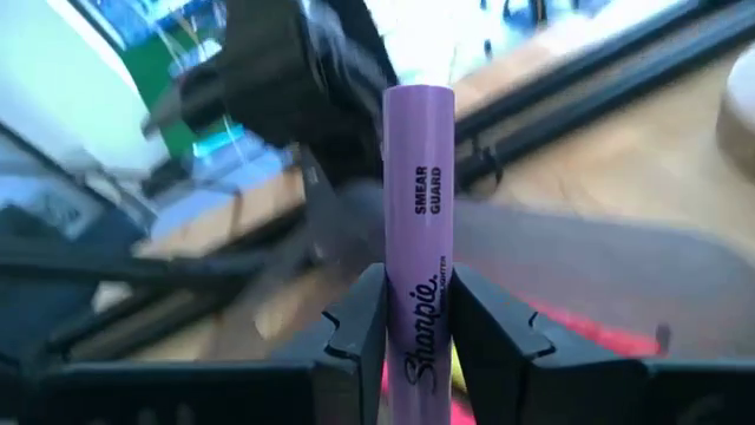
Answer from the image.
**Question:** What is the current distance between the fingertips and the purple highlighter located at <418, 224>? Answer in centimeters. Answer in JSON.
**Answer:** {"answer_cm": 2.6}

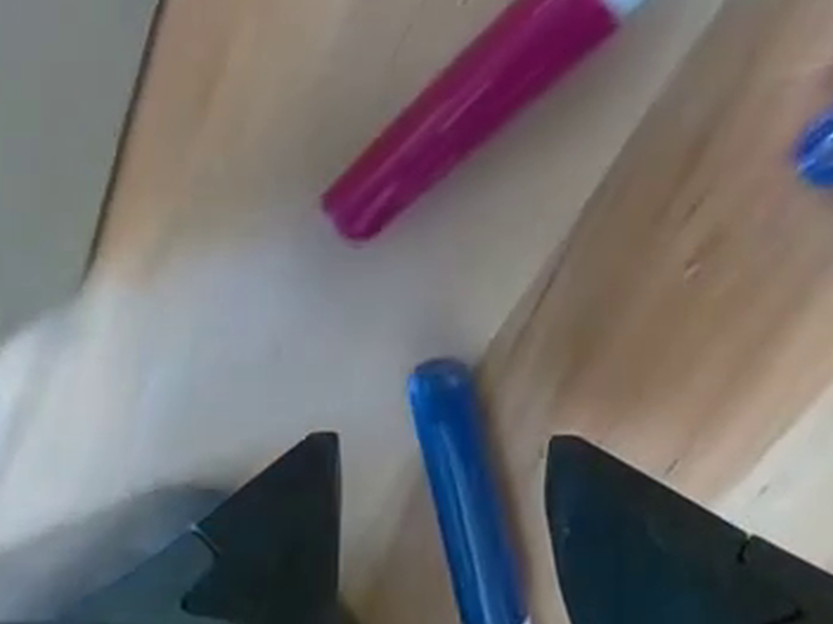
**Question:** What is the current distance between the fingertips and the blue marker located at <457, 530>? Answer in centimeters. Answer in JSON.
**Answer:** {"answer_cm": 1.7}

